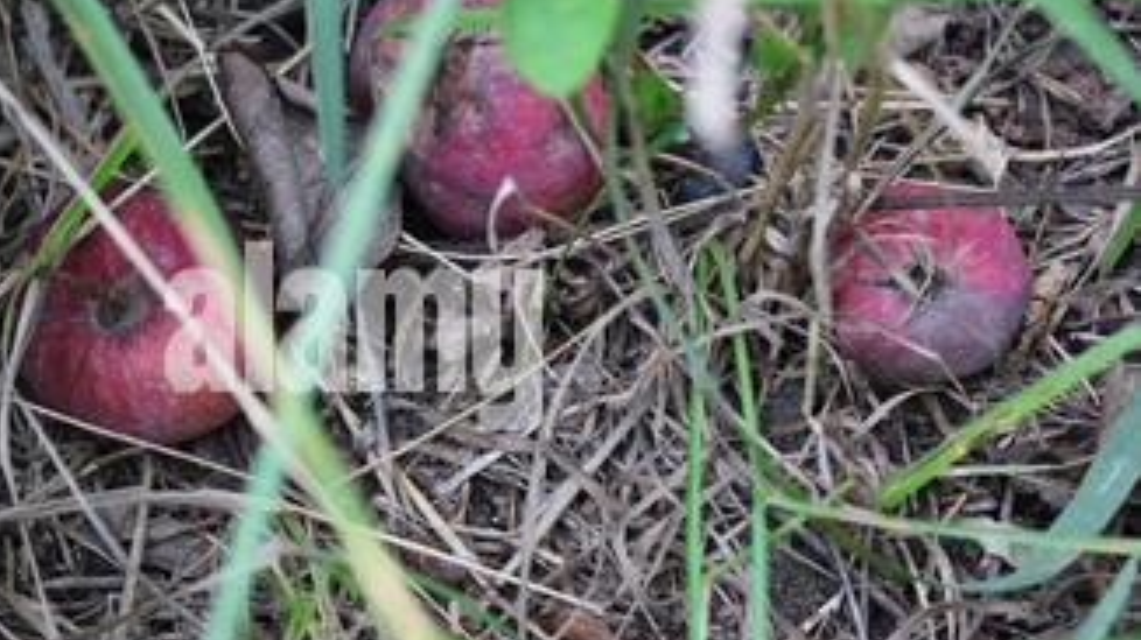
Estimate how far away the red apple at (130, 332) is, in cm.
114.9
